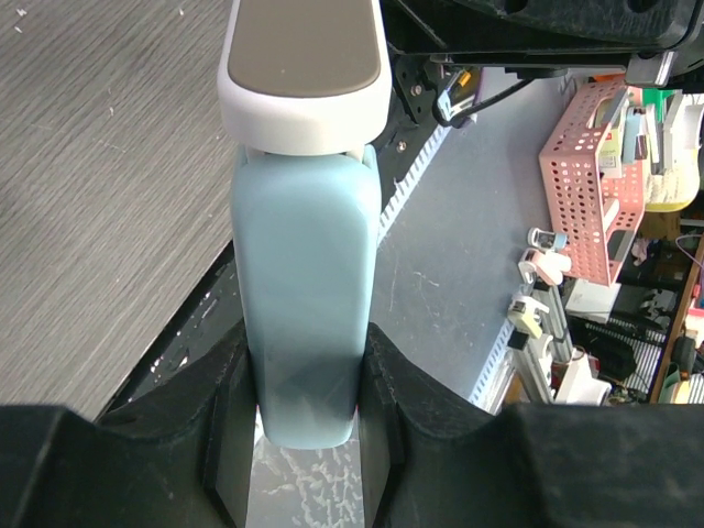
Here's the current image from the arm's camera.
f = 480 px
Estimate the distance between the camera and the spot at pixel x=605, y=299.
It's 288.5 centimetres away.
Estimate the distance between the camera and the spot at pixel x=259, y=312.
It's 10.3 centimetres away.
Estimate the distance between the camera and the spot at pixel x=343, y=332.
It's 10.8 centimetres away.
Estimate the distance between the camera and the spot at pixel x=376, y=417.
It's 9.7 centimetres away.
Estimate the distance between the camera and the spot at pixel x=136, y=189.
It's 28.0 centimetres away.
Estimate the distance between the camera and the spot at pixel x=234, y=505.
It's 10.3 centimetres away.
The spot at pixel x=304, y=429 — depth?
The spot at pixel x=304, y=429 sits about 13.0 centimetres away.
What is the distance between the spot at pixel x=304, y=429 and the spot at pixel x=234, y=505, measured point to point?
I'd say 3.1 centimetres.
